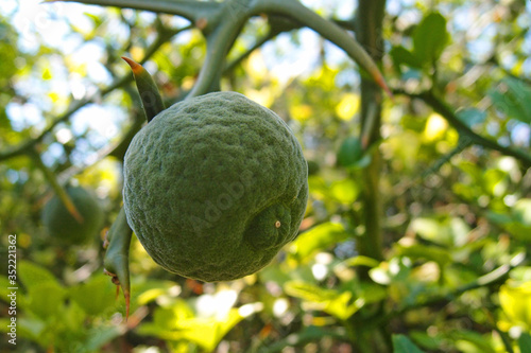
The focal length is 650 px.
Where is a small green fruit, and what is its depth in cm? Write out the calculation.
Location: (68, 222)
Edge pixels: (46, 227), (100, 208)
Size in pixels = sqrt((100 - 46)^2 + (227 - 208)^2) = 57 px
Real size ≈ 4.2 cm
Depth = focal length * real size / size in pixels = 650 * 4.2 / 57 = 47.9 cm
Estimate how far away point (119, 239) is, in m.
0.253
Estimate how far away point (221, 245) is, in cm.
24.8
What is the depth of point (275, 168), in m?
0.250
